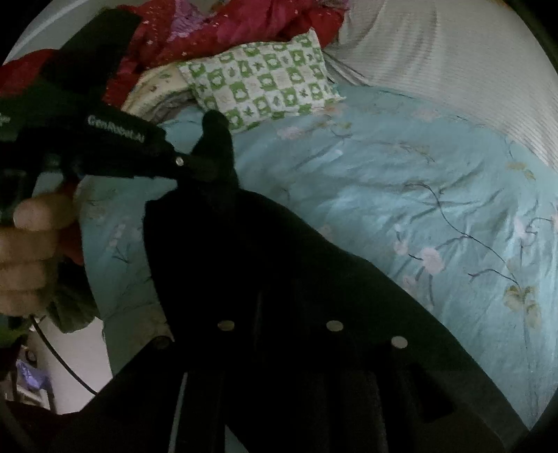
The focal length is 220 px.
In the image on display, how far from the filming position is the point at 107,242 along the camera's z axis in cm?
25.7

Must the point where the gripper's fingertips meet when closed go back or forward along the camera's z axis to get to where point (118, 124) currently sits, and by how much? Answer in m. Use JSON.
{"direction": "back", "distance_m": 0.066}

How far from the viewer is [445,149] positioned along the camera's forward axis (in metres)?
0.258

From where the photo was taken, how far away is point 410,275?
0.160m

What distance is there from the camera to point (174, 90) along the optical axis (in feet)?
1.188

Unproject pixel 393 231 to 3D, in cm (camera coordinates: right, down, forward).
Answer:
(11.7, 0.1, 19.4)

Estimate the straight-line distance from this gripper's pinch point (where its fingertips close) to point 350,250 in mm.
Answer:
92

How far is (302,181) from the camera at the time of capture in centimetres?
27.1

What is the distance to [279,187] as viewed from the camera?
0.270 m

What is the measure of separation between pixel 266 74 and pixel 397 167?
350mm

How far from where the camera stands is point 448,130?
276 mm

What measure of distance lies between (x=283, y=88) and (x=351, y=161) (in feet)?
0.885

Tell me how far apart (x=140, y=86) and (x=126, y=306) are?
18.19 inches

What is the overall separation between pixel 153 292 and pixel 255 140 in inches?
11.48

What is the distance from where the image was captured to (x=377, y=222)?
0.671 feet

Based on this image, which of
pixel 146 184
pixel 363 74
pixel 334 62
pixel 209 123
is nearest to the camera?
pixel 209 123

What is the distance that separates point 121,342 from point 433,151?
0.488 m

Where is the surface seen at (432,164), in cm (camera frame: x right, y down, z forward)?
(23.1, -9.7, 24.8)

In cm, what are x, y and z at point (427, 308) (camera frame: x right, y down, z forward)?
(12.4, 6.5, 13.6)

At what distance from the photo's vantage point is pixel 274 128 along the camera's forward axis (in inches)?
15.08

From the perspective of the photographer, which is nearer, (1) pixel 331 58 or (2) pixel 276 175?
(2) pixel 276 175

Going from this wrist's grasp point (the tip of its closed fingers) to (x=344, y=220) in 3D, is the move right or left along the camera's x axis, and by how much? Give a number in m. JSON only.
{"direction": "right", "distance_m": 0.068}

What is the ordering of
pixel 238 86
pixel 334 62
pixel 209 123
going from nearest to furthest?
pixel 209 123 < pixel 238 86 < pixel 334 62

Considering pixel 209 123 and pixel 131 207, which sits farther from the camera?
pixel 131 207

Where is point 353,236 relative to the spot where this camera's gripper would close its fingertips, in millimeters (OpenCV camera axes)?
(73, -30, 71)

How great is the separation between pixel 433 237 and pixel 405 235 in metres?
0.033
